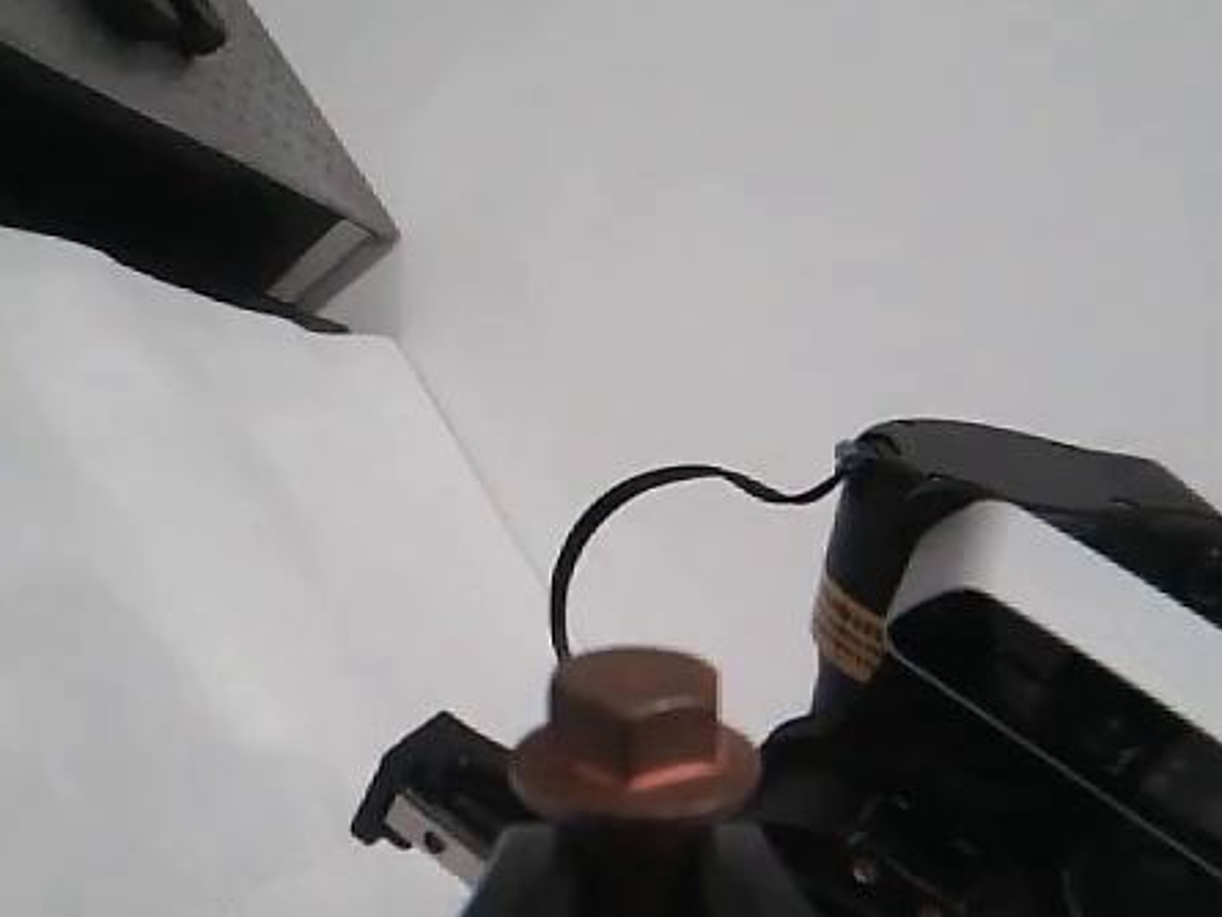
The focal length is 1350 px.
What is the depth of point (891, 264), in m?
0.81
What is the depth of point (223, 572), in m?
0.56
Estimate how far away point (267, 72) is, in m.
0.89
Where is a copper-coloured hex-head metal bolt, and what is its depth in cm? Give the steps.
Position in the image: (632, 748)
Opposite edges: (537, 732), (743, 737)
Span in the image = √((743 - 537)² + (737 - 732)²) = 206 px
True span ≈ 1.6 cm
Distance = focal length · true span / span in the image = 1350 · 1.6 / 206 = 10.5 cm
